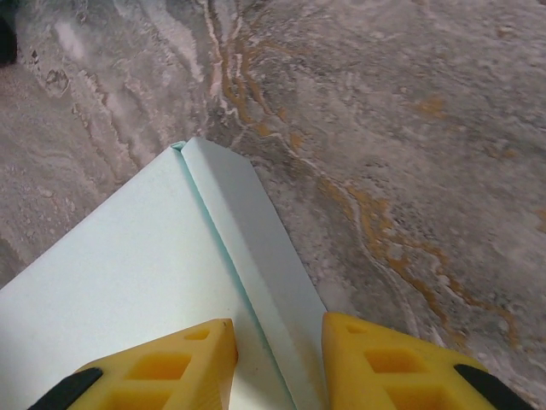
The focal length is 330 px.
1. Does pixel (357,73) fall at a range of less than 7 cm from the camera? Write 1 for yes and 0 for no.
0
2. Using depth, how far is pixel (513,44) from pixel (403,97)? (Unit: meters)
0.033
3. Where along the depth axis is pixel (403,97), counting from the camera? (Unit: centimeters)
11.3
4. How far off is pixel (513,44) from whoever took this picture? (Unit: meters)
0.100
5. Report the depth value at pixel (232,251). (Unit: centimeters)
9.8
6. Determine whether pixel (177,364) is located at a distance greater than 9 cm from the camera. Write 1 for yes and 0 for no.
0
